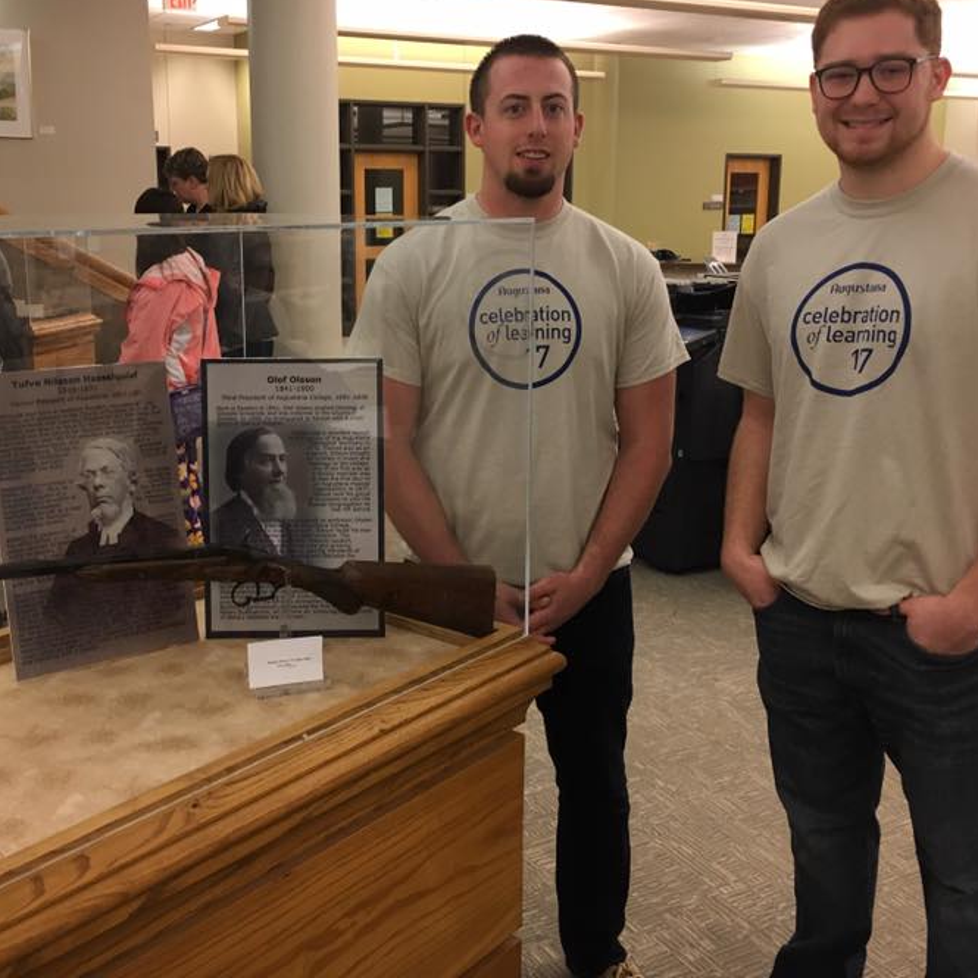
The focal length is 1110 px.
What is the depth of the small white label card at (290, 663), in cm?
112.9
